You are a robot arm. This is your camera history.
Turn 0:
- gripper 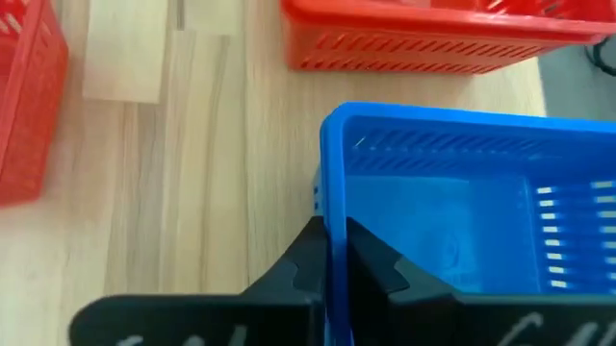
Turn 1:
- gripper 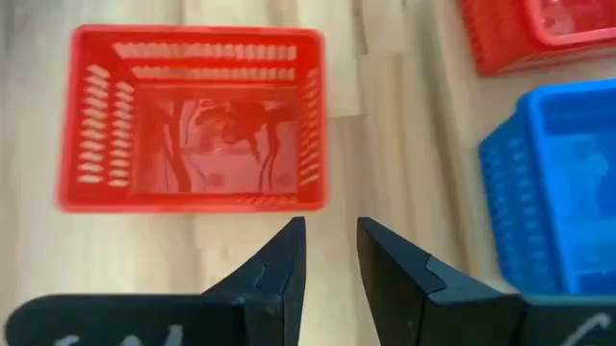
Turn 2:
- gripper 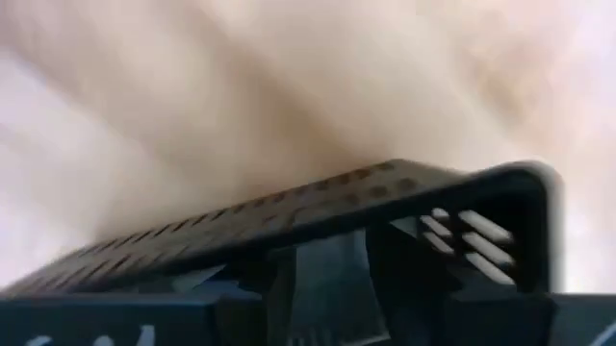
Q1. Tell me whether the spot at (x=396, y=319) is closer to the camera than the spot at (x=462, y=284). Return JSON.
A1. {"result": false}

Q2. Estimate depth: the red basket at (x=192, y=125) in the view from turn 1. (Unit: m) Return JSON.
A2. {"result_m": 0.236}

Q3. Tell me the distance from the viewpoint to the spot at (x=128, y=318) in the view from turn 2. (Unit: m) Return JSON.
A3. {"result_m": 0.035}

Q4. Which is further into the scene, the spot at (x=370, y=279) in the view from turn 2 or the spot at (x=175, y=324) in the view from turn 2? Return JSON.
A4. {"result": "spot at (x=370, y=279) in the view from turn 2"}

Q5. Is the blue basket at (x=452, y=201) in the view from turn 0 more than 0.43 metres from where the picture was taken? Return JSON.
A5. {"result": false}

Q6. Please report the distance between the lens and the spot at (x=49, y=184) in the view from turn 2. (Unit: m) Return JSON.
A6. {"result_m": 0.108}

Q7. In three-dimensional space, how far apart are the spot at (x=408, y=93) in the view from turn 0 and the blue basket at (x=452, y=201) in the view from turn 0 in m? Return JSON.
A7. {"result_m": 0.085}

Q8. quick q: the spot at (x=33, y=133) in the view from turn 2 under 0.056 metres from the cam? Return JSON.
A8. {"result": false}

